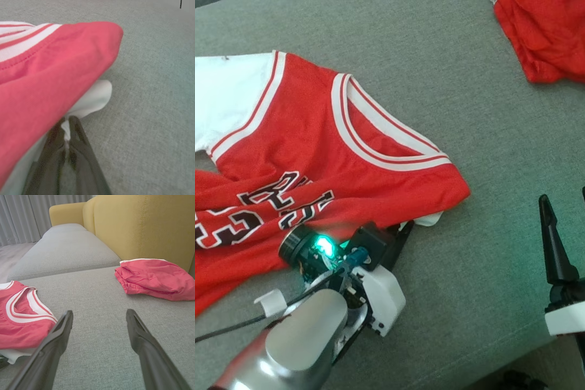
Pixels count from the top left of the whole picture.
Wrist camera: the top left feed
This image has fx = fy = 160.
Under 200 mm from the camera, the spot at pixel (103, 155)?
Yes.
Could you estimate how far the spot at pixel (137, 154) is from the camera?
Approx. 107 mm.
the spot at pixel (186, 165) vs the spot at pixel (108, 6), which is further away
The spot at pixel (108, 6).
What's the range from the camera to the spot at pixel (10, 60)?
Approx. 101 mm.
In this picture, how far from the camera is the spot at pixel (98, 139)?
Approx. 101 mm.
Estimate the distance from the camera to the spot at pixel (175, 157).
Approx. 117 mm.
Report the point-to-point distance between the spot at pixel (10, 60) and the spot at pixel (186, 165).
Approx. 140 mm.
